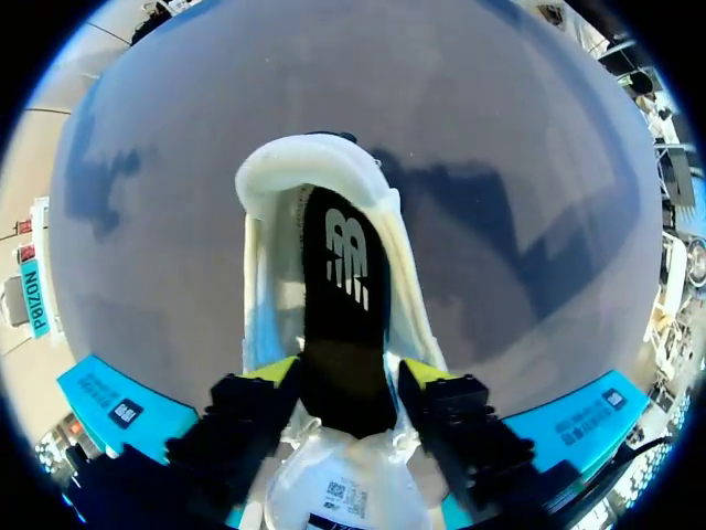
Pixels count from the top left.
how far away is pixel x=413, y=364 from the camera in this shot Estimated at 9.7 centimetres.
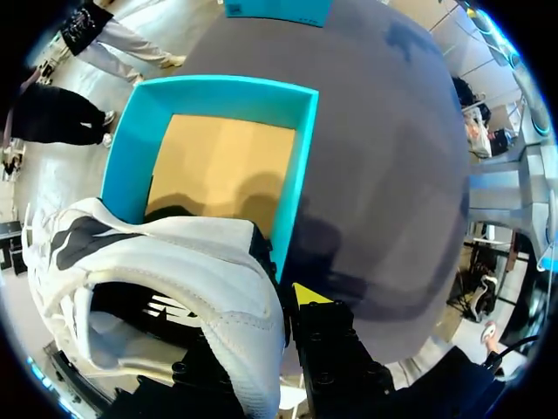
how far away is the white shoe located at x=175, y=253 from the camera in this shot Estimated at 7.7 centimetres.
